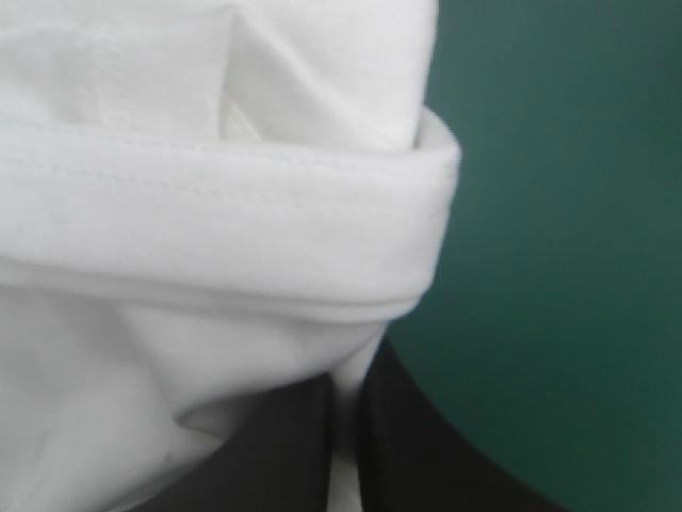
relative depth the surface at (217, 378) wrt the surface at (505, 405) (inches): -3.1
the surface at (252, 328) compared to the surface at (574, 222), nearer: surface at (252, 328)
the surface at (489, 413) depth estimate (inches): 6.7
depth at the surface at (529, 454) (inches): 6.8
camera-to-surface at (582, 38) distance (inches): 6.1
